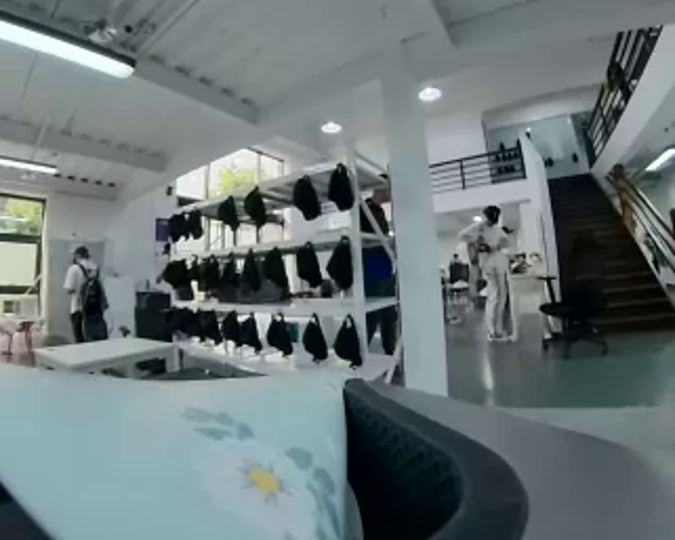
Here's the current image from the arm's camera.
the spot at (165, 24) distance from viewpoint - 1.60 metres
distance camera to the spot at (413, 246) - 2.02 metres
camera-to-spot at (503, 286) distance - 3.58 metres
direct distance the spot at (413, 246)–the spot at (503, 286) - 2.19 metres
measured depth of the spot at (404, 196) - 2.04 metres
